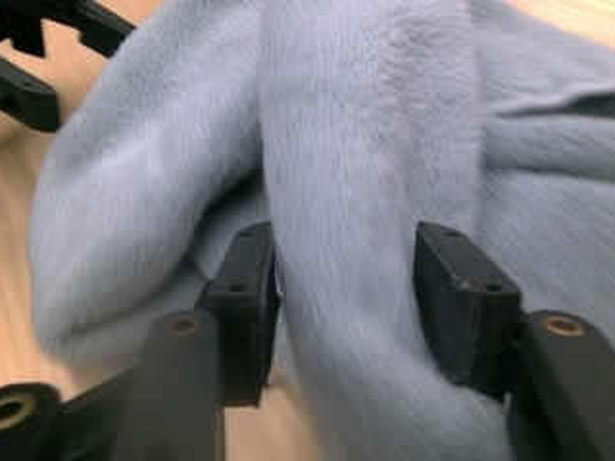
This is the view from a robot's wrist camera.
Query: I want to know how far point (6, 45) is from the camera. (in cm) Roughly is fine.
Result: That's 39 cm.
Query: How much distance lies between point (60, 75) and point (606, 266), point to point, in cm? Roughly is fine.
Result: approx 38 cm
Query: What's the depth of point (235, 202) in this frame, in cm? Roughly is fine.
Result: 17 cm from the camera.
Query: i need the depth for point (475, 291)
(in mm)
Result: Somewhere near 74 mm.
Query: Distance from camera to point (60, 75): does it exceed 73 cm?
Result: nope
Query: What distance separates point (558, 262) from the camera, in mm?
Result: 138 mm, roughly.
